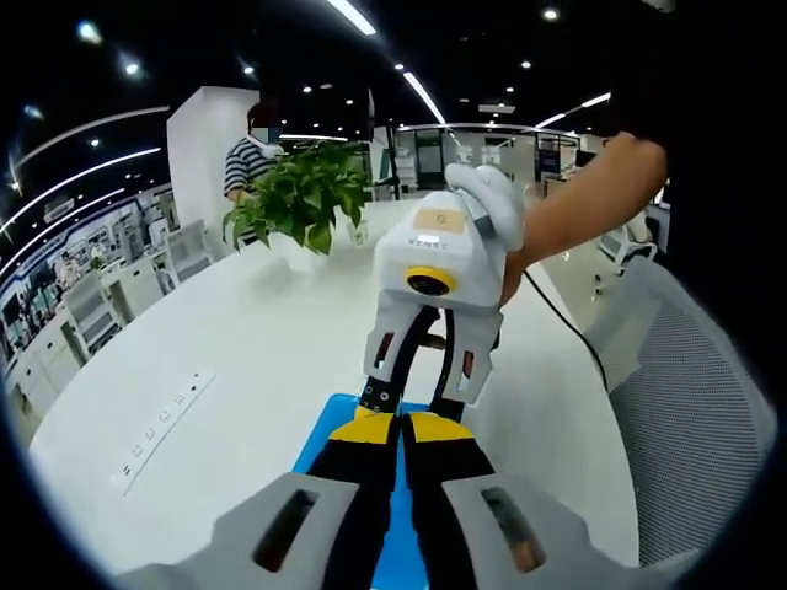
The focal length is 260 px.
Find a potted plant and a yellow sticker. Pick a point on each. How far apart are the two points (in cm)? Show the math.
Potted plant: at (293, 202), depth ≈ 52.7 cm
Yellow sticker: at (446, 220), depth ≈ 12.4 cm
Offset across the image ≈ 31.6 cm
Depth offset = 52.7 - 12.4 = 40.3 cm
Straight-line distance = sqrt(offset across the image^2 + depth offset^2) = sqrt(31.6^2 + 40.3^2) = 51.2 cm
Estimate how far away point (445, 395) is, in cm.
15.5
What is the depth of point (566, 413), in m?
0.23
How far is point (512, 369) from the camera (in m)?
0.31
